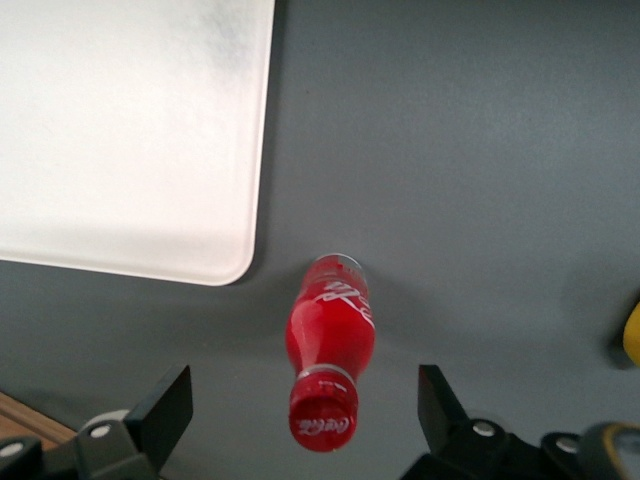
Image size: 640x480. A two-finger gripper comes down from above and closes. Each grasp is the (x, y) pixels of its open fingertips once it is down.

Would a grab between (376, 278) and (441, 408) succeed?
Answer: No

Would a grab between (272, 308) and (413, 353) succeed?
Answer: No

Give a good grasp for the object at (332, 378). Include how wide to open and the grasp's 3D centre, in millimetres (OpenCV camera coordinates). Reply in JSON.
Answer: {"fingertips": [[257, 348], [394, 397]], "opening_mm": 67, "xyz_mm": [1, 61, 176]}

